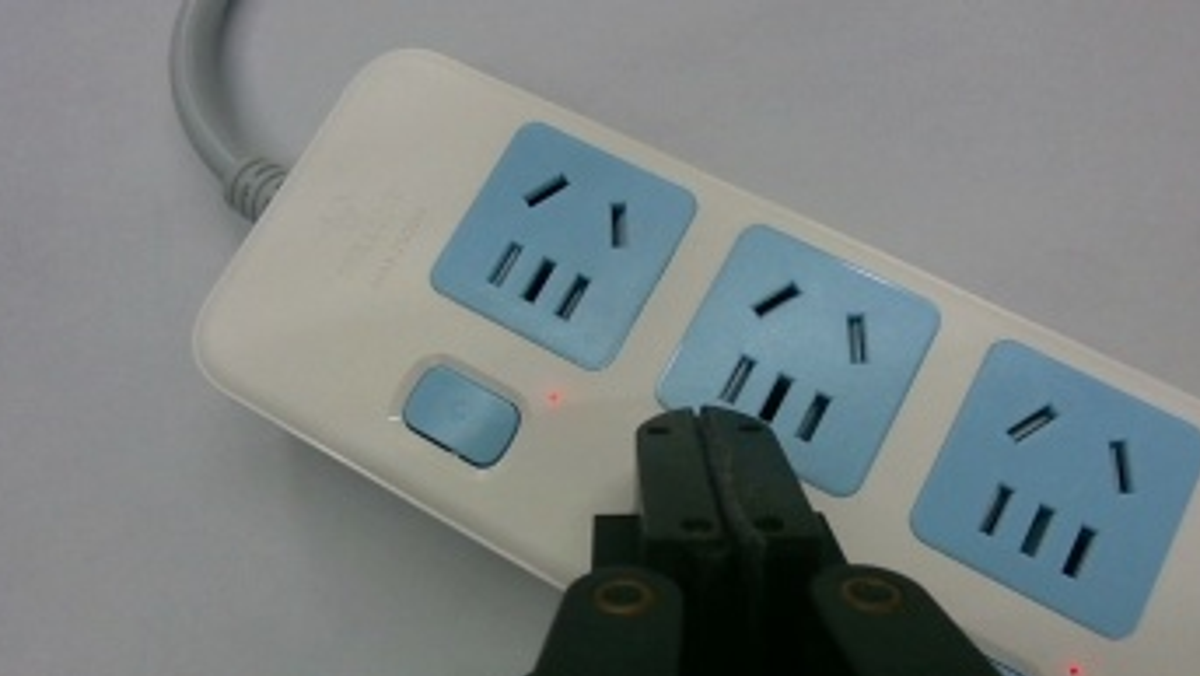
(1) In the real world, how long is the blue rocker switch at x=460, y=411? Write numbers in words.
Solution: Eighteen millimetres
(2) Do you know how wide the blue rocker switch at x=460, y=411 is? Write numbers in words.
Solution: Eleven millimetres
